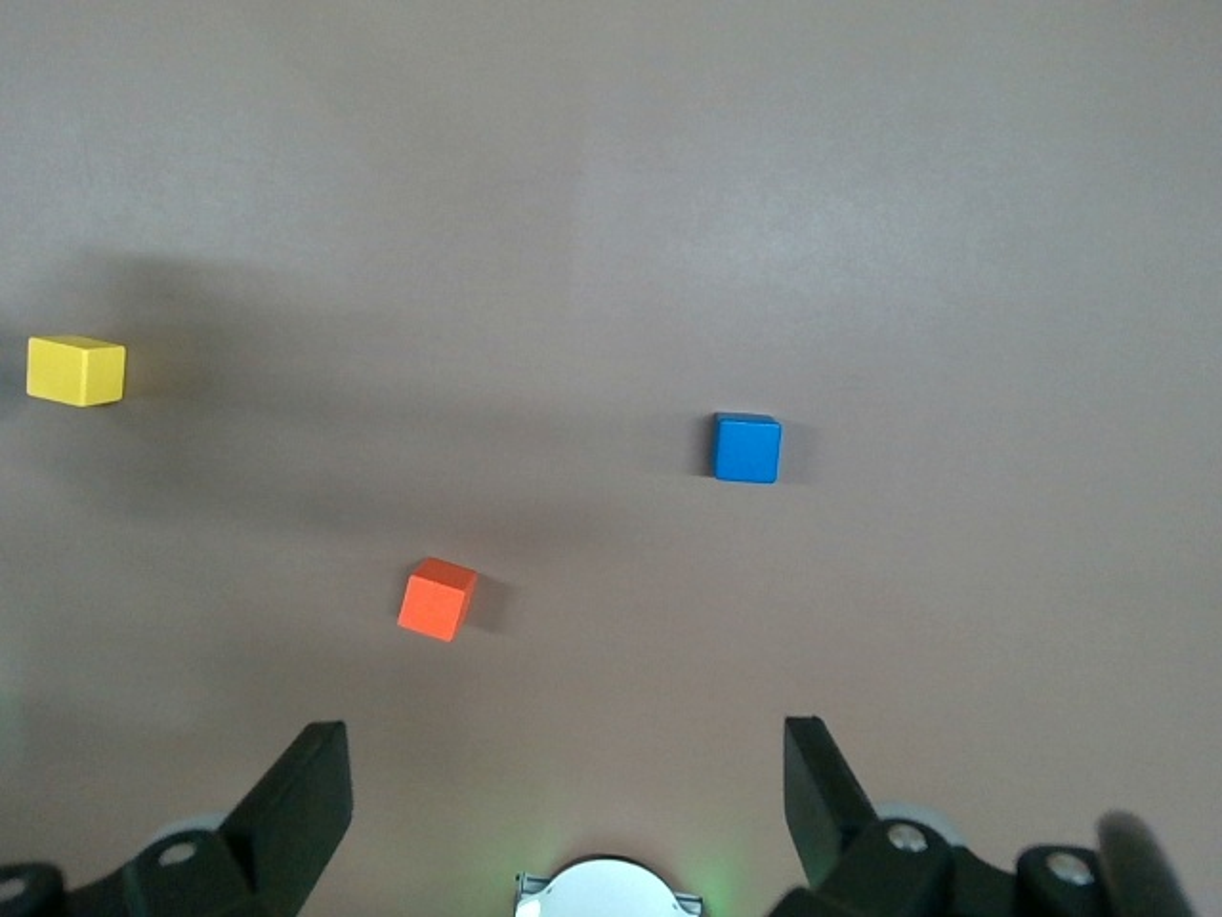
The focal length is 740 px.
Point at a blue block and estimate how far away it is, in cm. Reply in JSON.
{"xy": [745, 438], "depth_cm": 59.1}
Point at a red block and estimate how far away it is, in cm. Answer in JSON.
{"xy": [440, 593], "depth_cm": 63.2}
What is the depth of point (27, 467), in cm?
68.0
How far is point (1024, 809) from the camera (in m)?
0.695
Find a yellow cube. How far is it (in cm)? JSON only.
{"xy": [73, 371], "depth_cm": 60.7}
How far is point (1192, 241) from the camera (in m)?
0.586
